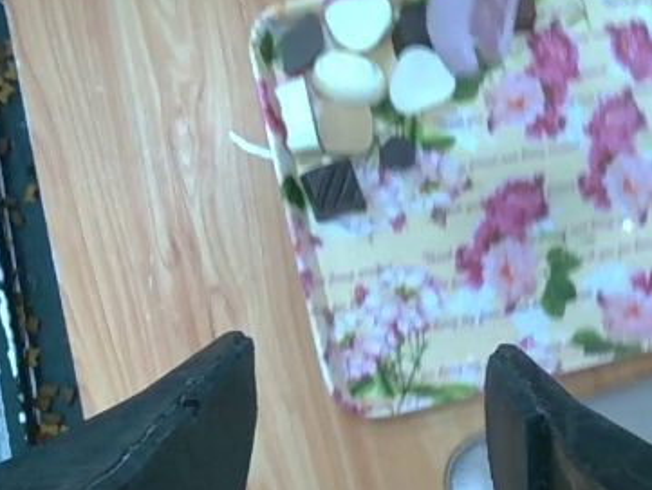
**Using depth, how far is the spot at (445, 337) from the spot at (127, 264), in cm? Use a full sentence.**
distance from the spot at (445, 337) to the spot at (127, 264) is roughly 16.3 cm

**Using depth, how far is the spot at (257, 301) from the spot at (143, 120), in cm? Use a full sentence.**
distance from the spot at (257, 301) to the spot at (143, 120) is roughly 10.9 cm

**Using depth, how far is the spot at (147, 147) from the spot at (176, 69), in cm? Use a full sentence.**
distance from the spot at (147, 147) to the spot at (176, 69) is roughly 4.3 cm

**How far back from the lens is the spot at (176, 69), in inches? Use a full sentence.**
Seen from the camera, the spot at (176, 69) lies at a depth of 16.2 in.

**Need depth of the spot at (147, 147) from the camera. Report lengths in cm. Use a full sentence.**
The range from the camera to the spot at (147, 147) is 40.5 cm.

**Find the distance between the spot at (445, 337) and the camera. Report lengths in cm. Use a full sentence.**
From the viewpoint of this photo, the spot at (445, 337) is 38.8 cm away.

